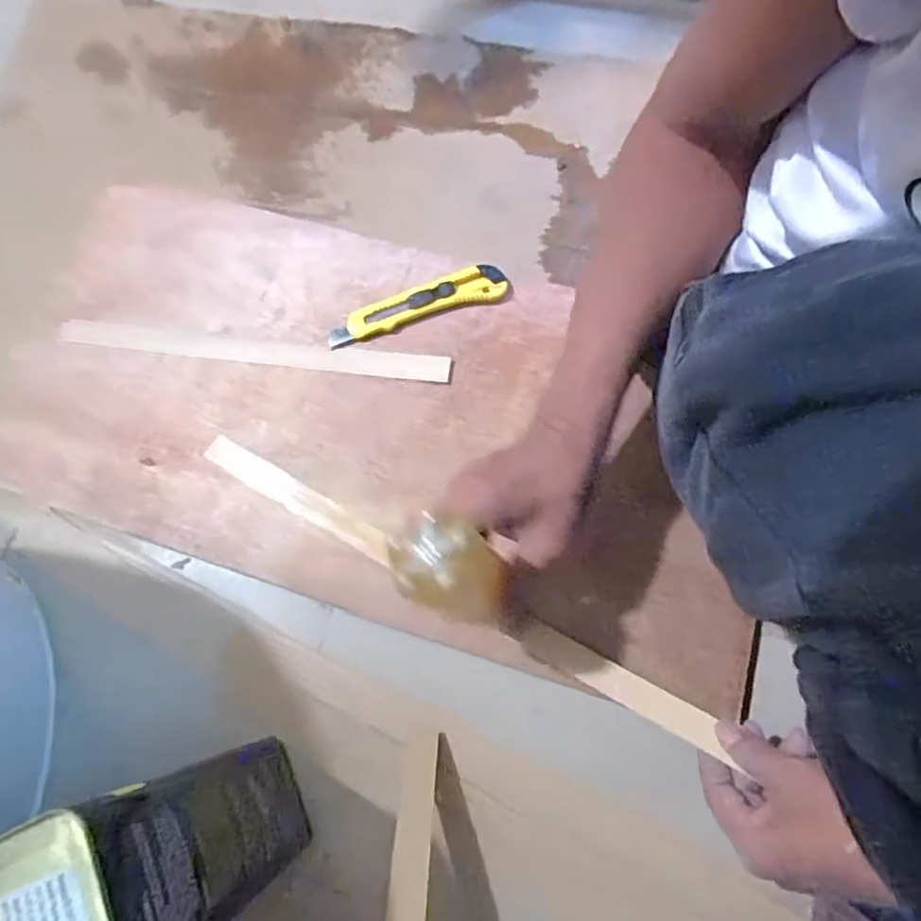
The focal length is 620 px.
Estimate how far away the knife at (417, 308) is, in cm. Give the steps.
Edges: (330, 333), (510, 281)
Real size parallel to the image plane ~ 16.6 cm
Size in the image = sqrt((510 - 330)**2 + (333 - 281)**2) = 187 px
Depth = focal length * real size / size in the image = 620 * 16.6 / 187 = 55.0 cm
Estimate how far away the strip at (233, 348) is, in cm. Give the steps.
Edges: (60, 331), (452, 370)
Real size parallel to the image plane ~ 34.8 cm
Size in the image = sqrt((452 - 60)**2 + (370 - 331)**2) = 394 px
Depth = focal length * real size / size in the image = 620 * 34.8 / 394 = 54.8 cm
